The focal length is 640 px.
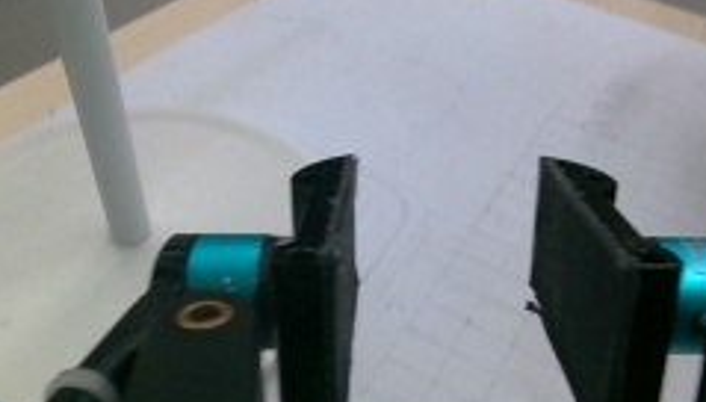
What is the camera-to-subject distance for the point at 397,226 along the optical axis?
35.7cm

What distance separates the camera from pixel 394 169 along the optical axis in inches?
15.40

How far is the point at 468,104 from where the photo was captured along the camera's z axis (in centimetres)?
44.8

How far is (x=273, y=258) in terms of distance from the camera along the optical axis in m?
0.075

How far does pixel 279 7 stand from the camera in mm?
528

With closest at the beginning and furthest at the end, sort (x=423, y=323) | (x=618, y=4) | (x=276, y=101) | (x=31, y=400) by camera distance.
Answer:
(x=31, y=400)
(x=423, y=323)
(x=276, y=101)
(x=618, y=4)

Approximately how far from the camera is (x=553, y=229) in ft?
0.324

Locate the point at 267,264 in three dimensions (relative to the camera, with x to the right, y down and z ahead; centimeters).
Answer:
(-1.0, 0.8, 8.0)

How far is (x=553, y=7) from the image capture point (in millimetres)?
571

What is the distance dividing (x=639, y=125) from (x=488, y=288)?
0.202 metres

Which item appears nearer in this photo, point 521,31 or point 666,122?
point 666,122

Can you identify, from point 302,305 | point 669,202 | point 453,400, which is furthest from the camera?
point 669,202

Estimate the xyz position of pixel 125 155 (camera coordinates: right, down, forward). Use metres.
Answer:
(-0.099, -0.020, 0.286)

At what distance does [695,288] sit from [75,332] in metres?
0.266

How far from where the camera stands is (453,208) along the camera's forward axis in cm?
37.0

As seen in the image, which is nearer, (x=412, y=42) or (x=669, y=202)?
(x=669, y=202)

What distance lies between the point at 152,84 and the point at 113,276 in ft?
0.575

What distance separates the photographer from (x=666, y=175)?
0.406m

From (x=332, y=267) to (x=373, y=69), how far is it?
410 mm

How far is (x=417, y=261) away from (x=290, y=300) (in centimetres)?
26.9

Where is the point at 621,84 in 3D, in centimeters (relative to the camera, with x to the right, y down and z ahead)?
(20.9, -9.1, 48.4)

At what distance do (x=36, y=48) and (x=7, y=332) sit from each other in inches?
59.73

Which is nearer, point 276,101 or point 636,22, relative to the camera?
point 276,101
